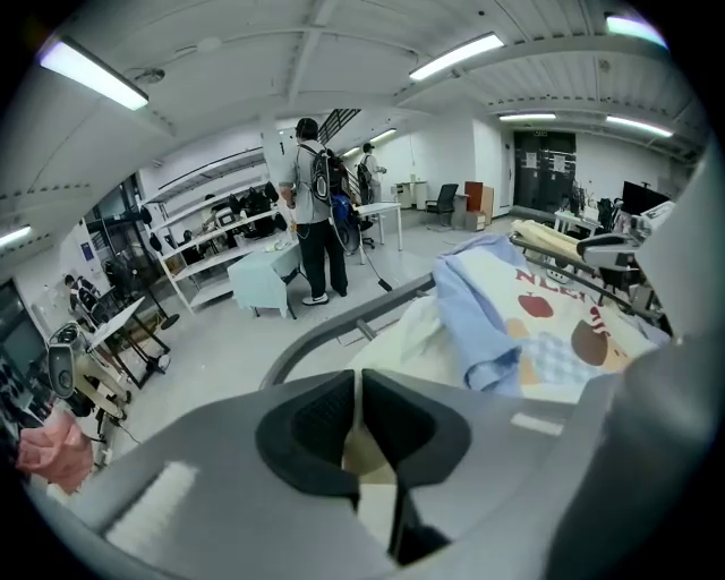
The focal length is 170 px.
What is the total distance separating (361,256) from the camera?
246.5 centimetres

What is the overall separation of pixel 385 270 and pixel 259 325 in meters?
1.685

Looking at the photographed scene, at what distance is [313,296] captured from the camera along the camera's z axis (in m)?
1.787

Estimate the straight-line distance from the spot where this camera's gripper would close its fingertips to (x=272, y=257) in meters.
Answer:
1.561

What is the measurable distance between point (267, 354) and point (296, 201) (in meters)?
1.358

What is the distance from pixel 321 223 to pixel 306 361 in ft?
3.783

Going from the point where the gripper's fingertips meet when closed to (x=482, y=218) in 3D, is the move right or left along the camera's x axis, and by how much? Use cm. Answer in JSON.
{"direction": "right", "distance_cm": 260.1}

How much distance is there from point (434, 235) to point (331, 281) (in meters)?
2.503

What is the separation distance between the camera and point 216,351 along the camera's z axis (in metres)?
1.422

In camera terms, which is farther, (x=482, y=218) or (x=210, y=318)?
(x=482, y=218)

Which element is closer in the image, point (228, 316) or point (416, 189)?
point (228, 316)

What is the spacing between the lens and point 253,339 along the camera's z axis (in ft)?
5.016

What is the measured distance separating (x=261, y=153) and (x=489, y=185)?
4.748 metres

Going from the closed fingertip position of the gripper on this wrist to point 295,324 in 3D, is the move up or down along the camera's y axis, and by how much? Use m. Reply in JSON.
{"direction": "down", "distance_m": 0.333}

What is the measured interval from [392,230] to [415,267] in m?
1.880

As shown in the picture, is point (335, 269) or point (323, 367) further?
point (335, 269)

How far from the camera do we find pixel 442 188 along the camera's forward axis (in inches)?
110.09

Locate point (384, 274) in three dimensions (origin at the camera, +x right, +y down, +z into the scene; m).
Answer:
(0.361, -0.146, 2.166)

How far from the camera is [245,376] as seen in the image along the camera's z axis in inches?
45.73

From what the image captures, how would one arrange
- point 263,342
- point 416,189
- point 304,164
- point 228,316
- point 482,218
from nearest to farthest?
point 304,164, point 263,342, point 228,316, point 482,218, point 416,189

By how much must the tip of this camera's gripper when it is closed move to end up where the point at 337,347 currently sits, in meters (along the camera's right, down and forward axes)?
(-0.163, 0.437, 1.207)

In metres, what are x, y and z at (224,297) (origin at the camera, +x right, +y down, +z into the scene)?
(-2.170, 0.188, 2.418)

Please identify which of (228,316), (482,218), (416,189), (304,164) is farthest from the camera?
(416,189)

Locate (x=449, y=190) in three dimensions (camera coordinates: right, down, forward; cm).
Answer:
(184.3, -189.5, 289.6)

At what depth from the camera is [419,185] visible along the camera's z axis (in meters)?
3.992

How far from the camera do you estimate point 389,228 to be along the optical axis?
3708 millimetres

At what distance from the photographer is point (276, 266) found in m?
1.383
